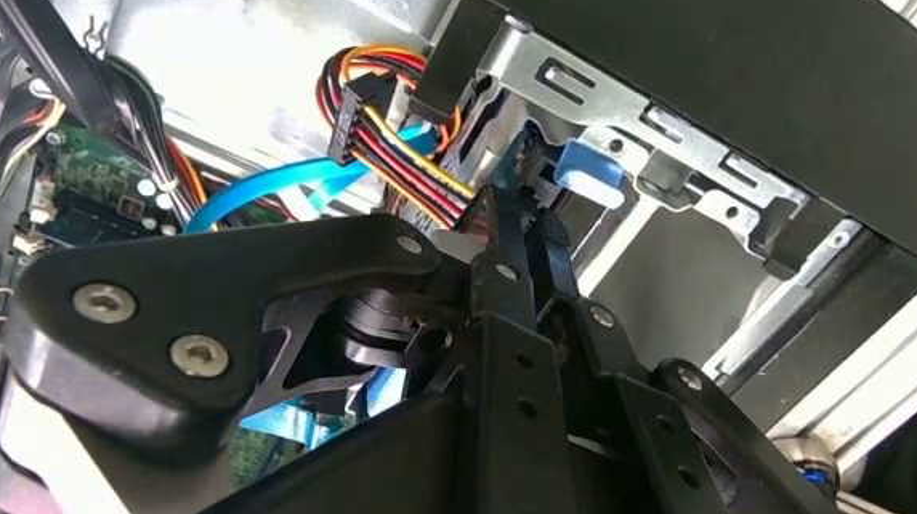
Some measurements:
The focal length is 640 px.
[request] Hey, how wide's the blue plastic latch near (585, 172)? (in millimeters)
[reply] 10 mm
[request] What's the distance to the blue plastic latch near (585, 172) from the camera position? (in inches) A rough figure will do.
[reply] 6 in
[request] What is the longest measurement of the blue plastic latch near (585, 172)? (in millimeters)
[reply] 15 mm
